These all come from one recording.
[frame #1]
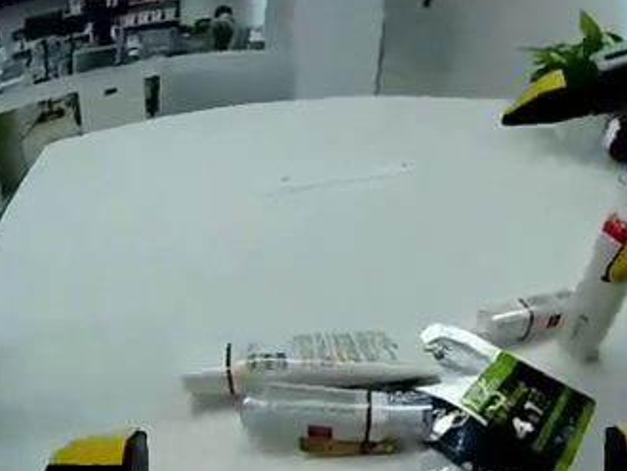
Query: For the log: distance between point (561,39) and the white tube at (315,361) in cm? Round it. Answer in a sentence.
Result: The direct distance between point (561,39) and the white tube at (315,361) works out to 255 centimetres.
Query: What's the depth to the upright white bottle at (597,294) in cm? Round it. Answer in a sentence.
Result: Seen from the camera, the upright white bottle at (597,294) lies at a depth of 26 centimetres.
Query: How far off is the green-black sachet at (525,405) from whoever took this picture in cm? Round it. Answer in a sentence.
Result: The z-distance from the camera to the green-black sachet at (525,405) is 25 centimetres.
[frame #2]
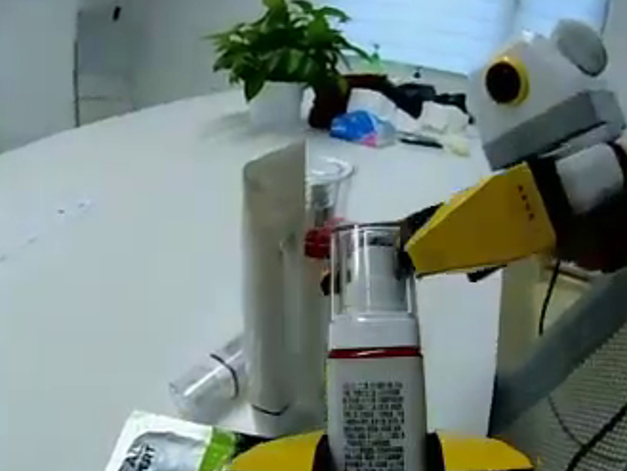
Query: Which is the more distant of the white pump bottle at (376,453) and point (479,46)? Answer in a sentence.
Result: Given the white pump bottle at (376,453) and point (479,46), the farther one from the lens is point (479,46).
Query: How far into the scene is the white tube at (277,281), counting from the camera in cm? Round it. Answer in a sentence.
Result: As far as I can tell, the white tube at (277,281) is 18 centimetres from the camera.
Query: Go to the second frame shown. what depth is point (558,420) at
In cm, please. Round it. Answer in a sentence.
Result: The distance between the lens and point (558,420) is 22 centimetres.
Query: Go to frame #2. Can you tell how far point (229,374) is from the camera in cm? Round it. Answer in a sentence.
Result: Along the camera's viewing axis, point (229,374) is 26 centimetres out.
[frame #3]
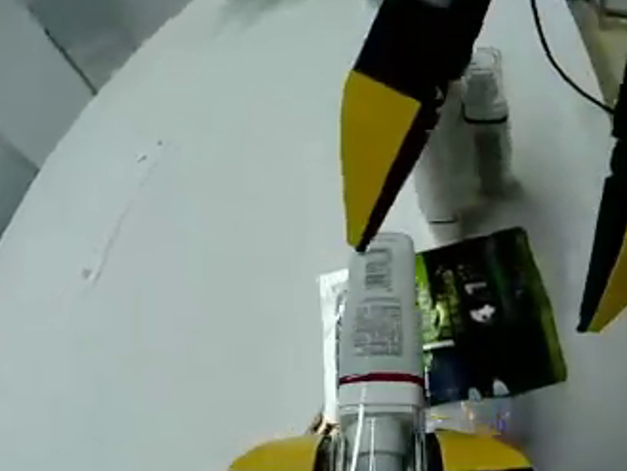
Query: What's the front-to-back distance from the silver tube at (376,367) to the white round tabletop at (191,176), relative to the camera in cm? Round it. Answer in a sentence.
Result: The range offset of the white round tabletop at (191,176) beyond the silver tube at (376,367) is 36 centimetres.
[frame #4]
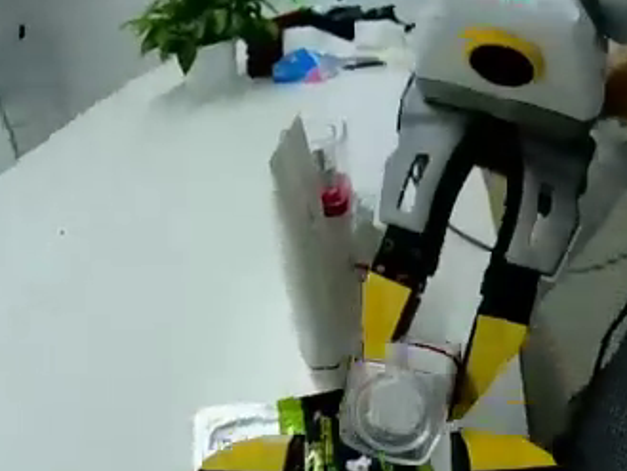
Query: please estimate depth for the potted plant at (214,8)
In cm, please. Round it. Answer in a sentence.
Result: The z-distance from the camera to the potted plant at (214,8) is 81 centimetres.
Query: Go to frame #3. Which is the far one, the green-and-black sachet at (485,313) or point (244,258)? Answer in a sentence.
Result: In terms of distance to the camera, between the green-and-black sachet at (485,313) and point (244,258) the larger belongs to point (244,258).
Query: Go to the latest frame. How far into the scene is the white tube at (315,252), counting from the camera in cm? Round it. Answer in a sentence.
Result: As far as I can tell, the white tube at (315,252) is 20 centimetres from the camera.
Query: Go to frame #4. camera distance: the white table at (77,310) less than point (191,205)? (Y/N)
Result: Y
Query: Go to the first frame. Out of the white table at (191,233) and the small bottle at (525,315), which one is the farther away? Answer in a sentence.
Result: Between the white table at (191,233) and the small bottle at (525,315), the object deeper in the scene is the white table.
